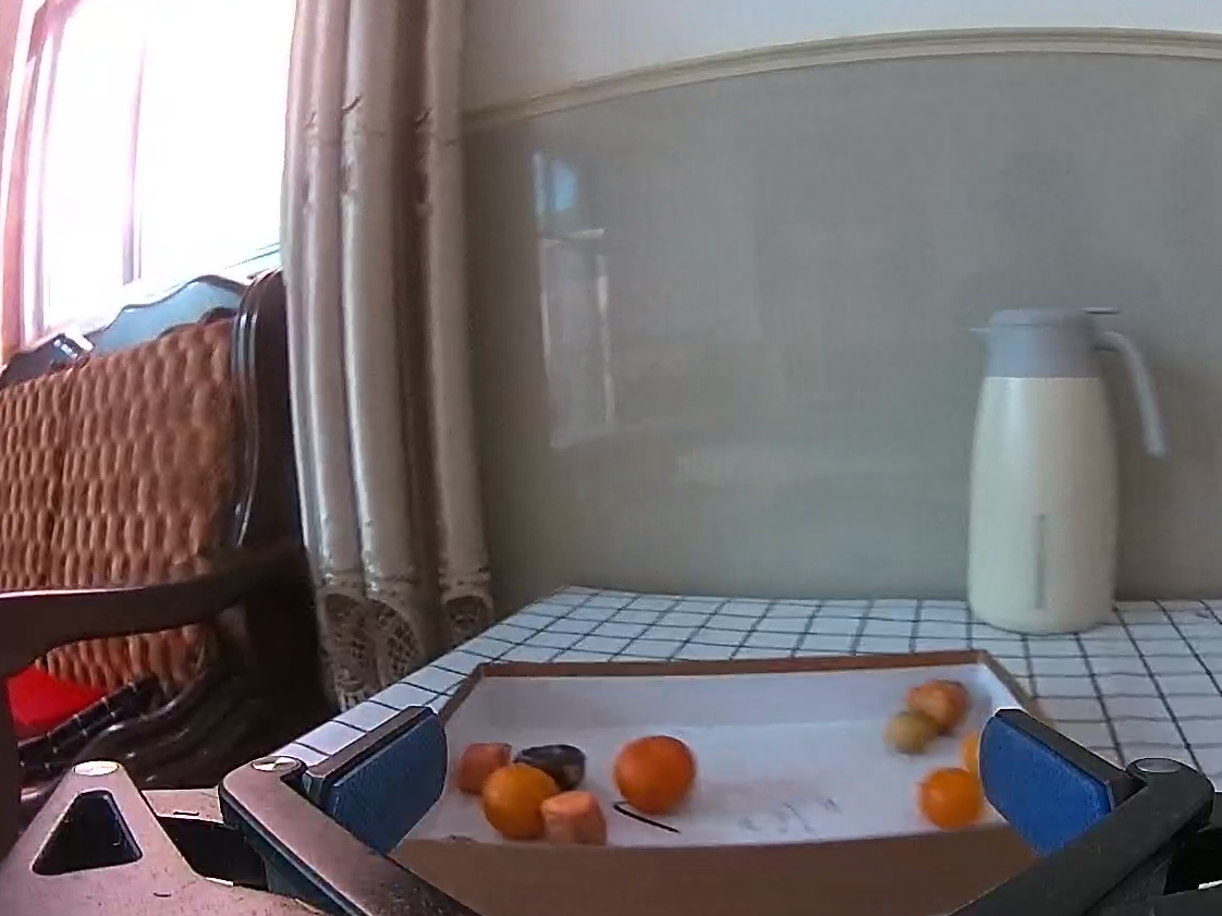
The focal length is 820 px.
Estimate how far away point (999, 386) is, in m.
0.646
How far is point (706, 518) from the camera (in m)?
0.841
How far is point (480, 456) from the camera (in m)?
0.904
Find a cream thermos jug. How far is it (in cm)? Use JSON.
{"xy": [1046, 448], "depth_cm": 62.0}
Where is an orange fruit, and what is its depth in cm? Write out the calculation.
Position in the image: (652, 772)
Edges: (613, 774), (695, 774)
Size in the image = 695 - 613 = 82 px
Physical size ~ 4.2 cm
Depth = focal length * physical size / size in the image = 820 * 4.2 / 82 = 42.0 cm
